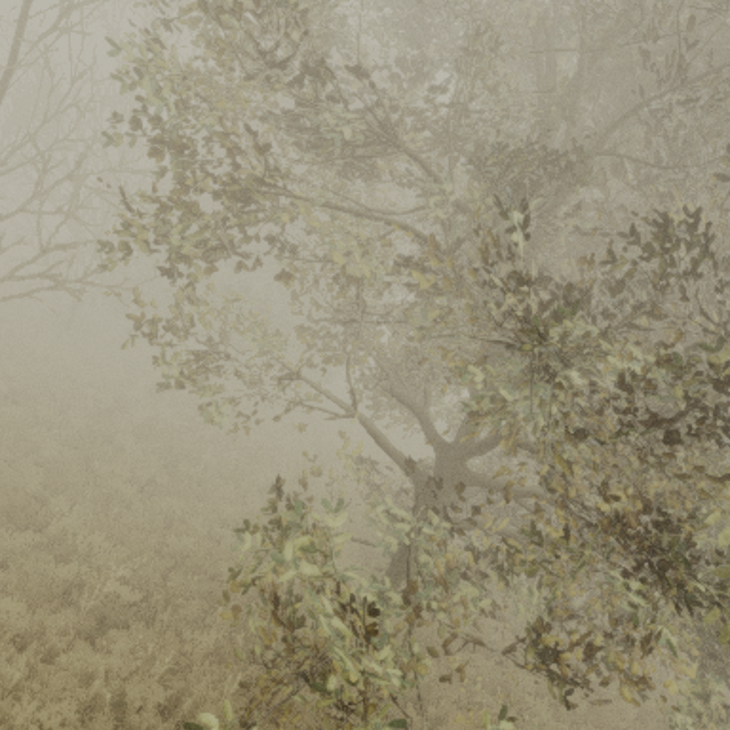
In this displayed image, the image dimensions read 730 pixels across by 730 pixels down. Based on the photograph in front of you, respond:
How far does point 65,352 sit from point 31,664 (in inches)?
578

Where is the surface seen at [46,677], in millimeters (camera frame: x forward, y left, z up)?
(7362, 3550, -3526)

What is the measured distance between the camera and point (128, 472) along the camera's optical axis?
13.1 m

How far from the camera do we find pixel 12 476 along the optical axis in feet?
36.7

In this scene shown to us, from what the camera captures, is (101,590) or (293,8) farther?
(101,590)

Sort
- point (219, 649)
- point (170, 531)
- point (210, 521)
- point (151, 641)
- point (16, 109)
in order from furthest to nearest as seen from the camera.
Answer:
point (16, 109) → point (210, 521) → point (170, 531) → point (219, 649) → point (151, 641)

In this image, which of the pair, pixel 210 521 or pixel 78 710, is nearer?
pixel 78 710

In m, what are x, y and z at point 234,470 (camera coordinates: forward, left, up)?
(15.52, 3.14, -2.59)

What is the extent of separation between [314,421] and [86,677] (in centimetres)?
1655

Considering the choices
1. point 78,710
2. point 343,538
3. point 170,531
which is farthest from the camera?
point 170,531

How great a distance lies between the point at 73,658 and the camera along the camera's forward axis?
7.85m

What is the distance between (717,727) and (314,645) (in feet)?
18.0

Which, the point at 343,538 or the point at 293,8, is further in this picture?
the point at 343,538

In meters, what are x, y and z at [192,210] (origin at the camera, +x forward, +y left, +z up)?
(7.12, 1.92, 1.77)

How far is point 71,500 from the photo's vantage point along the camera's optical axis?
1176 centimetres

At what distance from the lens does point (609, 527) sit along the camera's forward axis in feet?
17.1

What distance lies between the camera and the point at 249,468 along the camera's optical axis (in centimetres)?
1593

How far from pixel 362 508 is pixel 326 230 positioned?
11.3 meters

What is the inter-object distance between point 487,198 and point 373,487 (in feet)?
23.4

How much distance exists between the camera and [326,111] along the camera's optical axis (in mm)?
7107

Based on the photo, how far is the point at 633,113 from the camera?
7780mm

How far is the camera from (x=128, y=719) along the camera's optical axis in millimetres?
7382

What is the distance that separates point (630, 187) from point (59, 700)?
10.5 meters
